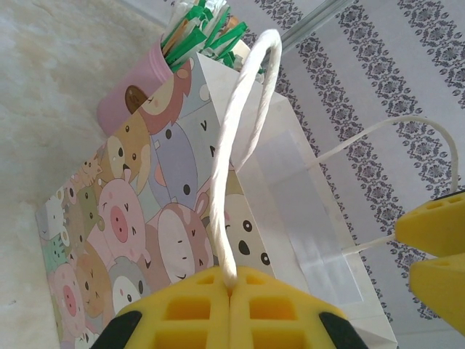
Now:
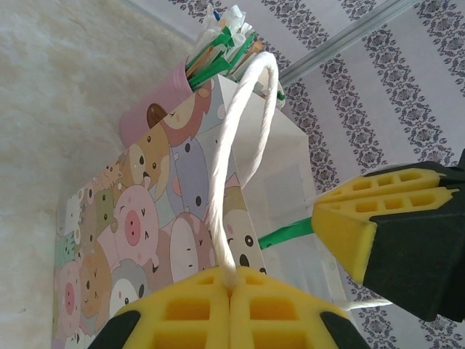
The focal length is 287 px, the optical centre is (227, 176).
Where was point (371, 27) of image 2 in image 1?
[344, 4]
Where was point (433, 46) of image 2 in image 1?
[404, 19]
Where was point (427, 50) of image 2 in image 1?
[399, 23]
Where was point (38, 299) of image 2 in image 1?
[28, 290]
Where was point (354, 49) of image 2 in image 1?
[329, 26]
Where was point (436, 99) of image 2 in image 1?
[410, 70]
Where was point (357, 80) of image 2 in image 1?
[332, 58]
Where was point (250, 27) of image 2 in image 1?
[224, 2]
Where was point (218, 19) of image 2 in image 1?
out of view
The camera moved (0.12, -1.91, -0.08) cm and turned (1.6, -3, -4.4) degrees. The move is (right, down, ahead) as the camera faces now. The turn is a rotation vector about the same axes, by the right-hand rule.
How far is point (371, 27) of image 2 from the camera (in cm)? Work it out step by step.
Match in image 1: (344, 4)
Lens distortion: small
Corrected for the turn = (344, 4) rotated by (-1.6, 3, 4.4) degrees = (373, 21)
Shift in y = 21 - 27 = -6 px, too small to triangulate
Depth by eye: about 79.0 cm
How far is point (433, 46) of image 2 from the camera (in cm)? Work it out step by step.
Match in image 1: (404, 19)
Lens distortion: small
Corrected for the turn = (404, 19) rotated by (-1.6, 3, 4.4) degrees = (434, 39)
Shift in y = 39 - 46 = -7 px, too small to triangulate
Depth by eye: about 69.7 cm
